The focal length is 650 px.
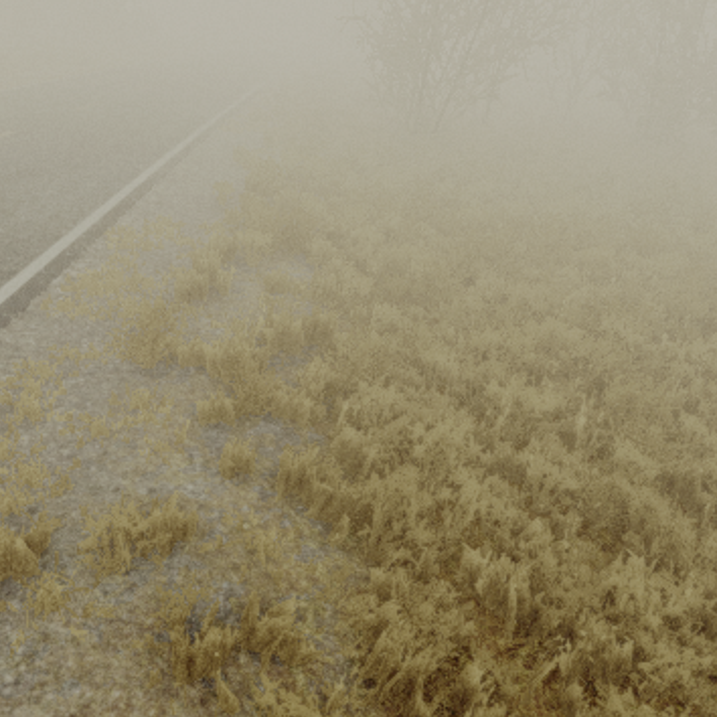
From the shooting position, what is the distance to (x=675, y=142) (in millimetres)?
25902

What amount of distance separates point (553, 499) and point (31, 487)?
4052 millimetres

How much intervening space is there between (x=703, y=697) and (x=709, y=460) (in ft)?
8.60

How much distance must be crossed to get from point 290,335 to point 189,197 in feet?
20.8

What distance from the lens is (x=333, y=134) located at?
20.6 m

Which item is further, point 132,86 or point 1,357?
point 132,86

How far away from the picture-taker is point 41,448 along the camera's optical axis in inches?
191

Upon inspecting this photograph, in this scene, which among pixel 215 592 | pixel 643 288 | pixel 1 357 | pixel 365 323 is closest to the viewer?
pixel 215 592

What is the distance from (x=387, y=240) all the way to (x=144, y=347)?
21.6ft

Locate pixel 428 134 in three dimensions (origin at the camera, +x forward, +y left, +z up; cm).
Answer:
(2045, -202, 687)

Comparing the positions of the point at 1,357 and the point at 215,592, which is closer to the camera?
the point at 215,592

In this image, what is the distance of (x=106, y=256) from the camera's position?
8754 millimetres

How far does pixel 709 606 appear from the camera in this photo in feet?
15.0

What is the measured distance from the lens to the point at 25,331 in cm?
650

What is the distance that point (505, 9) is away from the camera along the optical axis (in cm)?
1790

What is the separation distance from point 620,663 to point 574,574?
637mm

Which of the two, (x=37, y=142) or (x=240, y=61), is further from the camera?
(x=240, y=61)

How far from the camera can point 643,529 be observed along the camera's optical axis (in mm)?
5264

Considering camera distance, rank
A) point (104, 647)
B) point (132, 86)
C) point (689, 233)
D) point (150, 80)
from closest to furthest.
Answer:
1. point (104, 647)
2. point (689, 233)
3. point (132, 86)
4. point (150, 80)

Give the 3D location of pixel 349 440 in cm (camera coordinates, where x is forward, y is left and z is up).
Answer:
(554, 10, -70)

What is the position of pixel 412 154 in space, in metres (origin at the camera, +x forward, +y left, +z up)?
(18.84, -1.41, 5.78)

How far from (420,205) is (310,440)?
7411mm

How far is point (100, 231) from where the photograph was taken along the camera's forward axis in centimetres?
948
